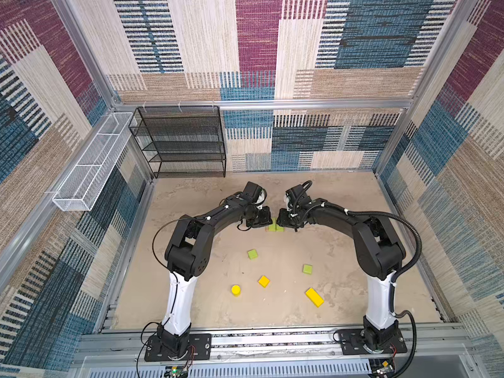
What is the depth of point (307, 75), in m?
0.89
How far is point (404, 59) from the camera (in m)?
0.85
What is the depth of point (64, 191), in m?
0.67
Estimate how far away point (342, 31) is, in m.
0.78
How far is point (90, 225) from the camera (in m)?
0.83
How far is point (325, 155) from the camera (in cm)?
120.5
